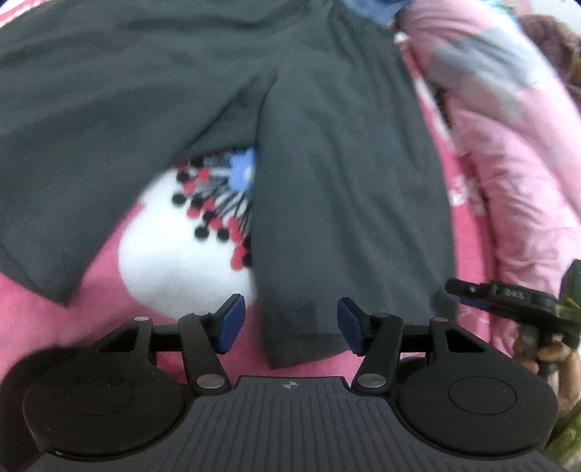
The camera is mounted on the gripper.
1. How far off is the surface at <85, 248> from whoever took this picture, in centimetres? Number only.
12
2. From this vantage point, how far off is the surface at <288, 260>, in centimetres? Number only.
19
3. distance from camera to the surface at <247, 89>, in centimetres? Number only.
19
